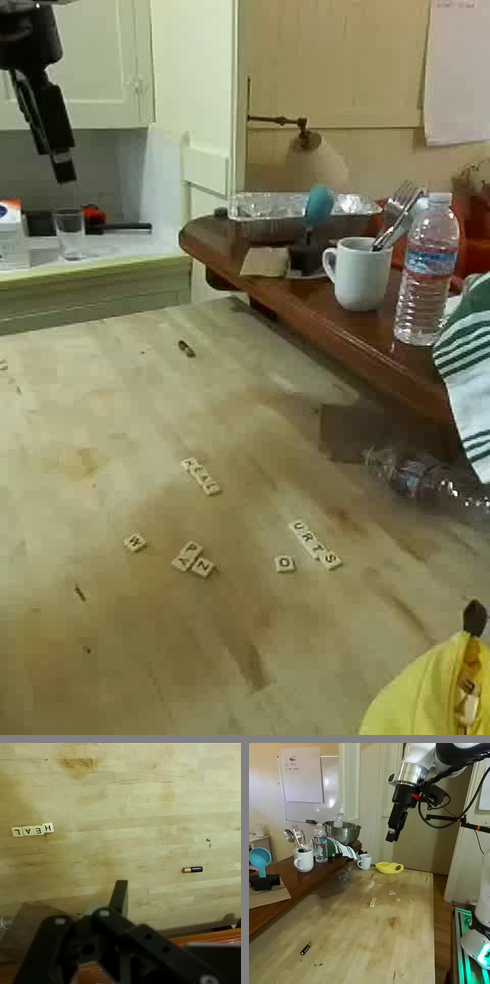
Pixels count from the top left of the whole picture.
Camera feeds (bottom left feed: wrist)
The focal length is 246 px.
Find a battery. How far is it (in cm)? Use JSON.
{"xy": [192, 869], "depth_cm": 61.7}
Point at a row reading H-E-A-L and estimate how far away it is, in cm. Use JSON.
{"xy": [32, 830], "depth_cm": 48.2}
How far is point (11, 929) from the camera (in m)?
0.59
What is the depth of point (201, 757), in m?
0.48
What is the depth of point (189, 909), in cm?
69.1
